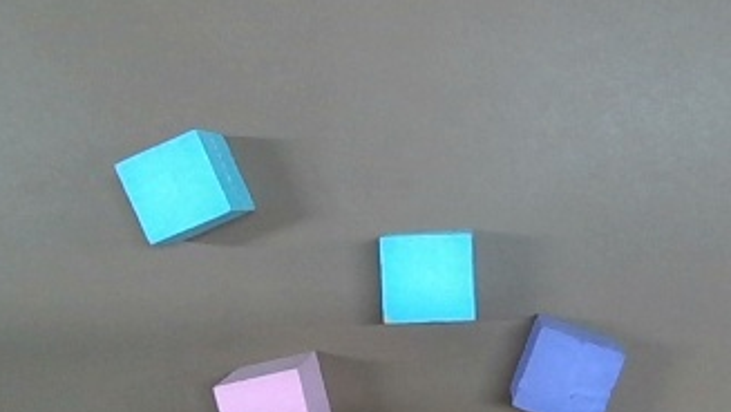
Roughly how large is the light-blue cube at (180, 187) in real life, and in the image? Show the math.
Real size ≈ 7.2 cm
Opposite edges: (134, 208), (235, 164)
Size in the image = √((235 − 134)² + (208 − 164)²) = 110 px
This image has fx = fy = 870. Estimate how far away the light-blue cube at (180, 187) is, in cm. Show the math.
Depth = focal length × real size / size in the image = 870 × 7.2 / 110 = 56.9 cm
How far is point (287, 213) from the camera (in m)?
0.63
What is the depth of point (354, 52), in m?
0.62
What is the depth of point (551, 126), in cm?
61.8
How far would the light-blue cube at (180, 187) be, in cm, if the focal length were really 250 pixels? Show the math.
Depth = focal length × real size / size in the image = 250 × 7.2 / 110 = 16.4 cm
